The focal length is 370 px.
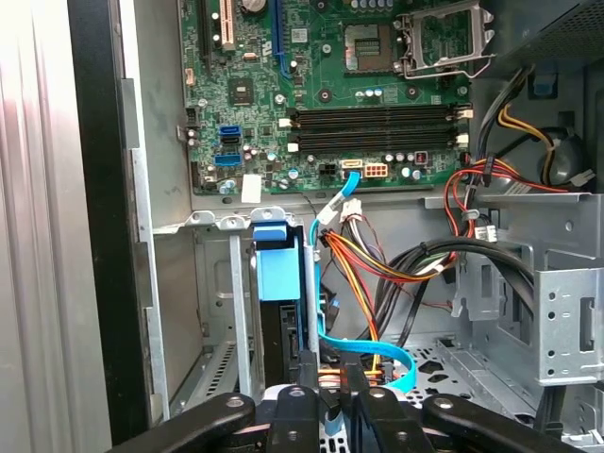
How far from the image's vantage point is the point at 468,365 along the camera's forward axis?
308 millimetres

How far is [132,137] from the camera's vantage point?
6.84 inches

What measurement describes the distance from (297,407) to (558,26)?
0.903 feet

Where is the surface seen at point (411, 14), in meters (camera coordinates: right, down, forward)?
(0.093, -0.182, 0.311)

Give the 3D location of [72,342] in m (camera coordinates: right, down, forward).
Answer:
(-0.221, 0.107, 0.356)

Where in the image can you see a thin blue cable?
(361, 345)

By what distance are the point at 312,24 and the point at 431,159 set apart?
0.509 ft

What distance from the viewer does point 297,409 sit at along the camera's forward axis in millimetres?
103

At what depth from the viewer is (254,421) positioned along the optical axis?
0.10 metres

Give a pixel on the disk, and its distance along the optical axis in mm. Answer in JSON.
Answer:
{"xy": [281, 284], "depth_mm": 192}

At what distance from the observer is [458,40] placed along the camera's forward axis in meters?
0.32

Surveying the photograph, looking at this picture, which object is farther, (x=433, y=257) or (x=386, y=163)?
(x=386, y=163)

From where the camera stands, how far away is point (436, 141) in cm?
32.1

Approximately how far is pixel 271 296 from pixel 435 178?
20.7cm

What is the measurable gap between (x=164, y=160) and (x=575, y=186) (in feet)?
1.13

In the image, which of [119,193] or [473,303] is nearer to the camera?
[119,193]

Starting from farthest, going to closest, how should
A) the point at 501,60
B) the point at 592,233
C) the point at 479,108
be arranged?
the point at 479,108 > the point at 501,60 > the point at 592,233

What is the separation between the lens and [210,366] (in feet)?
0.96

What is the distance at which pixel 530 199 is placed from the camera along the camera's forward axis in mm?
237
